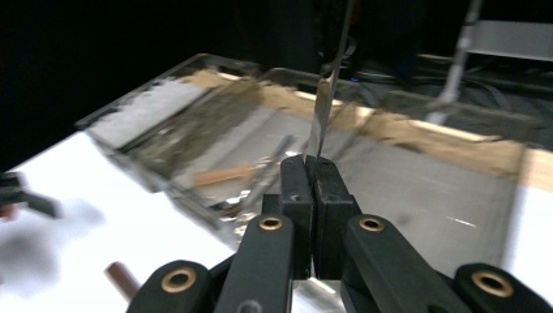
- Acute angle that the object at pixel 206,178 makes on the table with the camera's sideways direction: 7°
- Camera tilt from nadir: 47°
